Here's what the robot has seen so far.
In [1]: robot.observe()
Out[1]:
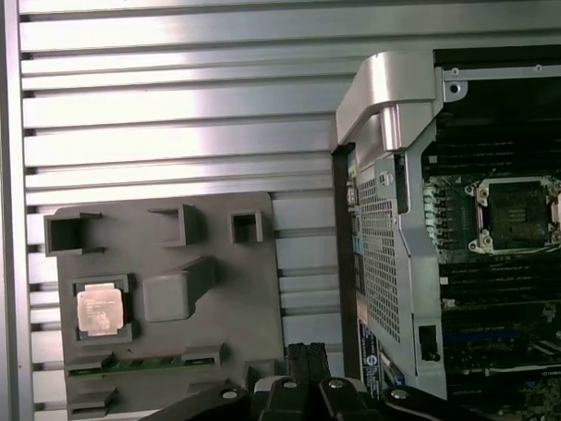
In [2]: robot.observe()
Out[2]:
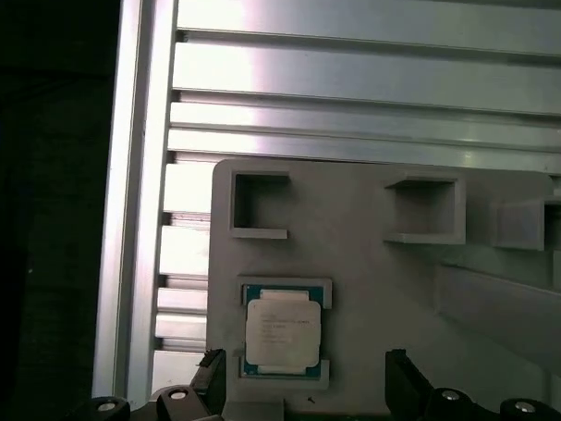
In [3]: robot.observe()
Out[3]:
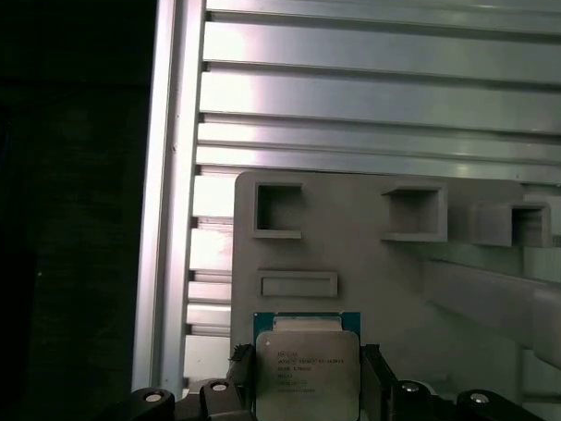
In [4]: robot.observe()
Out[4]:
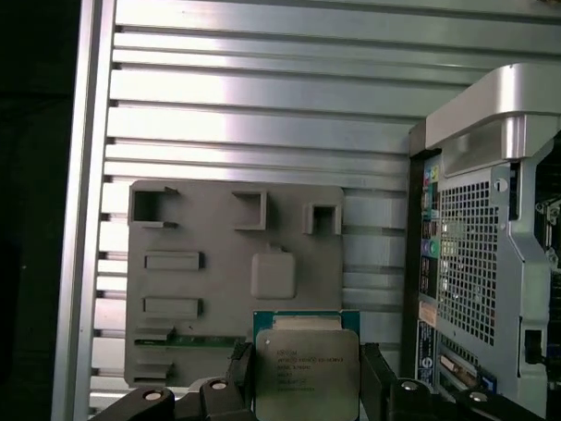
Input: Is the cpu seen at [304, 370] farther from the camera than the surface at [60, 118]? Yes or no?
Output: No.
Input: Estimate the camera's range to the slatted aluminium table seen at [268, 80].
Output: I'd say 38.6cm.
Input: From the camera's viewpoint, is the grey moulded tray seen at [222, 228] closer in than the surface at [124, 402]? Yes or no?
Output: No.
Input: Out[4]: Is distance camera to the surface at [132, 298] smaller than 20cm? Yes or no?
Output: No.
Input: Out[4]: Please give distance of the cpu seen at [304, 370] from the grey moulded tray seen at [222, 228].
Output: The distance is about 23.9cm.
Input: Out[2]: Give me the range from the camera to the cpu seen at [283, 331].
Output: Close to 21.0cm.
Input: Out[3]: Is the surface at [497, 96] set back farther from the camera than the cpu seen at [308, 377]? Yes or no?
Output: Yes.
